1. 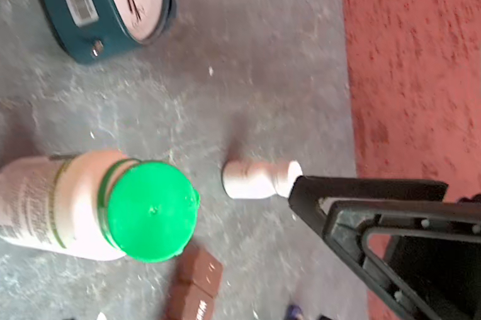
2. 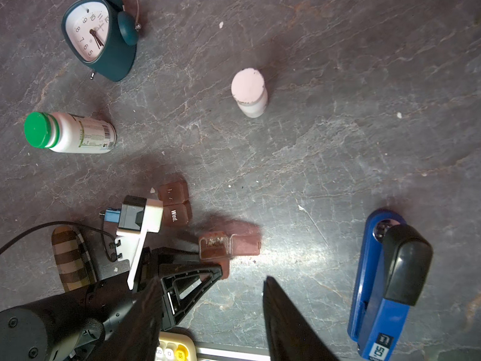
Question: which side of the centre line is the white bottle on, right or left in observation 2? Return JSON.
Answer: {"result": "left"}

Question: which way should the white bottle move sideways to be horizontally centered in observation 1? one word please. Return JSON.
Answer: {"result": "right"}

